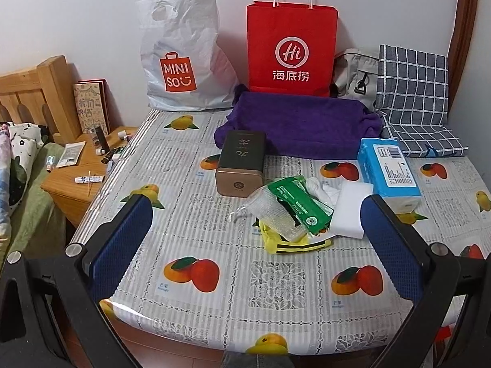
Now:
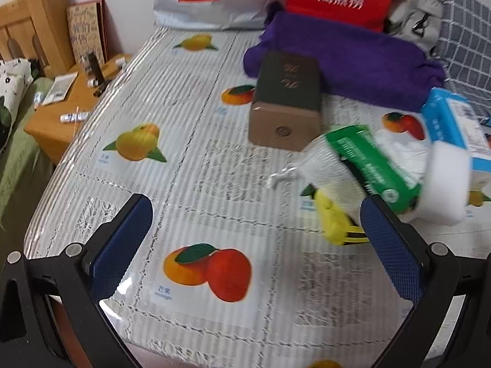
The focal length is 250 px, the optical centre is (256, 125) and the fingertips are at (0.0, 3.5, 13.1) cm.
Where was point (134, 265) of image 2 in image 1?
[143, 270]
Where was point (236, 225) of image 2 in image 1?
[210, 245]
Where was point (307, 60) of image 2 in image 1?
[256, 135]
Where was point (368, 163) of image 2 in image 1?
[296, 201]
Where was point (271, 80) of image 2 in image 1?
[229, 151]
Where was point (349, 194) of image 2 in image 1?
[282, 222]
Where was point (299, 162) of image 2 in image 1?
[247, 204]
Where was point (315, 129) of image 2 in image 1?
[259, 183]
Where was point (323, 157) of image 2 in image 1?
[264, 199]
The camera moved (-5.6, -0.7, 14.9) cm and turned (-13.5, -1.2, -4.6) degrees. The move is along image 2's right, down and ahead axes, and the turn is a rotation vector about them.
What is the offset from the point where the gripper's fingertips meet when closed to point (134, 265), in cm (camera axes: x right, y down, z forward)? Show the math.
Match in image 1: (143, 270)
Lens distortion: too large to triangulate
Depth ≈ 19.3 cm
Right of the camera ≈ -11.8 cm
Down from the camera ≈ 13.6 cm
From the fingertips = (right, down, depth) - fingertips = (-11.8, 13.6, 19.3) - (0.0, 3.5, 13.1) = (-11.8, 10.1, 6.2) cm
Between the fingers? no
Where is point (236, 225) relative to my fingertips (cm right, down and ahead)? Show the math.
Match in image 1: (210, 245)
Lens distortion: too large to triangulate
Depth ≈ 23.4 cm
Right of the camera ≈ -2.0 cm
Down from the camera ≈ 10.0 cm
From the fingertips = (right, down, depth) - fingertips = (-2.0, 10.0, 23.4) - (0.0, 3.5, 13.1) = (-2.0, 6.5, 10.3) cm
Between the fingers? no
